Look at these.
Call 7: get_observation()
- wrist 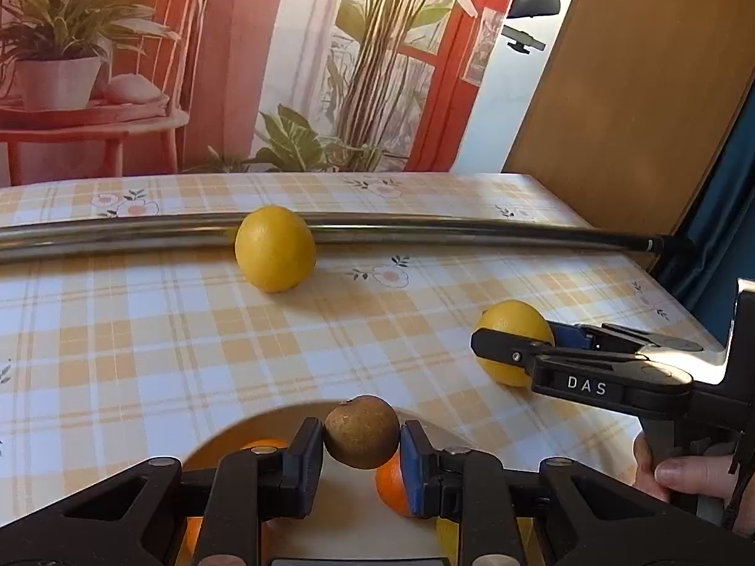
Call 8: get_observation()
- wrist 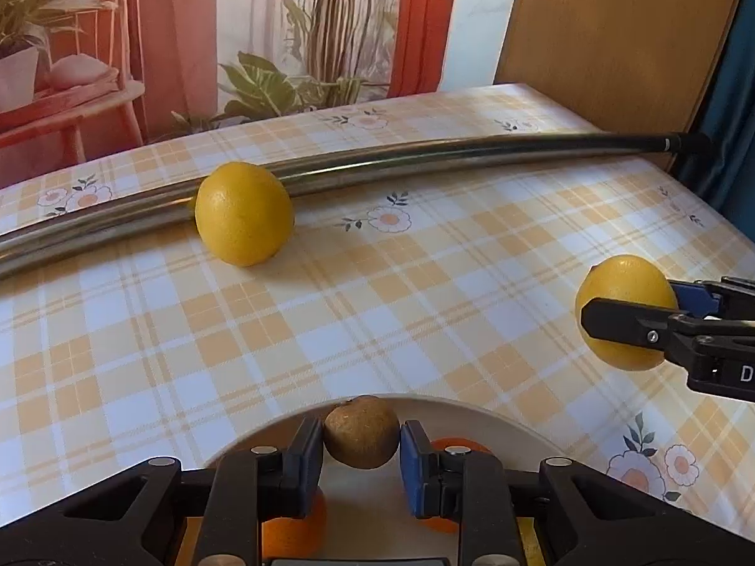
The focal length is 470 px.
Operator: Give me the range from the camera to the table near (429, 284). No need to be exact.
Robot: 28 centimetres
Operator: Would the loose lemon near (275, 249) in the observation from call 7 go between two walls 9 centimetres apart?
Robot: Yes
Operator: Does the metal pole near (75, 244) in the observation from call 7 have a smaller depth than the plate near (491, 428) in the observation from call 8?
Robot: No
